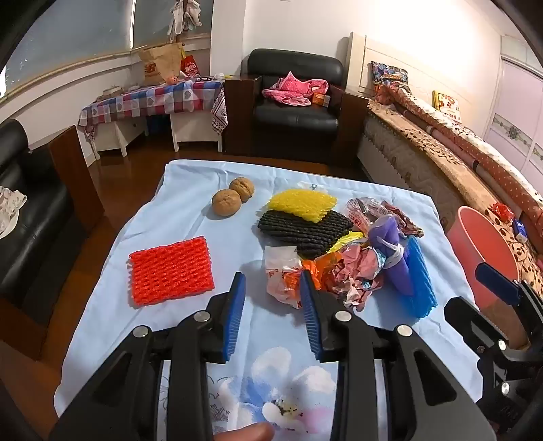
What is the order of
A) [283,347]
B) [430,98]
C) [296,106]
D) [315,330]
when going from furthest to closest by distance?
[430,98] > [296,106] > [283,347] > [315,330]

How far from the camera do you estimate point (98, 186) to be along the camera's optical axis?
1.089m

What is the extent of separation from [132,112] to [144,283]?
60.35 inches

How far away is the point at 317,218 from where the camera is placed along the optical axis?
0.758ft

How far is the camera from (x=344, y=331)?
0.230 feet

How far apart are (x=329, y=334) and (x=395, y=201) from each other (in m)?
0.327

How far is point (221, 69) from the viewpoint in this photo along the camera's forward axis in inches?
55.72

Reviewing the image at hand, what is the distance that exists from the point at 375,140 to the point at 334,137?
0.270m

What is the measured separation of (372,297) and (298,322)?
0.303 feet

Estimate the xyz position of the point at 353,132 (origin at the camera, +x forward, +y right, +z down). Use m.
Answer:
(1.202, 0.531, -0.599)

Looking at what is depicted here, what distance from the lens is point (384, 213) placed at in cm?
25.6

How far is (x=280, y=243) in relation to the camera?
0.827ft

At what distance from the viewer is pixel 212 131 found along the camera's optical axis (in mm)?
1298

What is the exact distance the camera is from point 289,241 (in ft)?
0.739

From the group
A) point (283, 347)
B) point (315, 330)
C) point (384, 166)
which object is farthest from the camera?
point (384, 166)

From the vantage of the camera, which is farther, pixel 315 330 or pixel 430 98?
pixel 430 98

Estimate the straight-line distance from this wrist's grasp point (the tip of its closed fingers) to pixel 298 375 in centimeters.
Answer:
10.0

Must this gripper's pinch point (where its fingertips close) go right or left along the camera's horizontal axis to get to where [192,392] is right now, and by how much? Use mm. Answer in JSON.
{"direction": "left", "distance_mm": 22}

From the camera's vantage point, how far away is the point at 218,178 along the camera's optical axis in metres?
0.314

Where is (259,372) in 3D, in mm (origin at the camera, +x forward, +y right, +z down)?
(146, -11, 127)

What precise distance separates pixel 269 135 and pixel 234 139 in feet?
0.759

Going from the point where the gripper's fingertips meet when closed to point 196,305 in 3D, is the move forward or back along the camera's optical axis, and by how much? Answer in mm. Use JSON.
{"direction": "forward", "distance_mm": 54}

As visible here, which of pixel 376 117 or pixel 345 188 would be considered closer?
pixel 345 188

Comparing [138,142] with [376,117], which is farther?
[138,142]

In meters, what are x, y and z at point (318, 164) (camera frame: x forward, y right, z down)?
(1.373, 0.317, -0.406)

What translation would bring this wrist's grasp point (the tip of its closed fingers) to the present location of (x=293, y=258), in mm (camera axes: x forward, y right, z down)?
(55, 19, -4)

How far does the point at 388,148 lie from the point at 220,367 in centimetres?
117.1
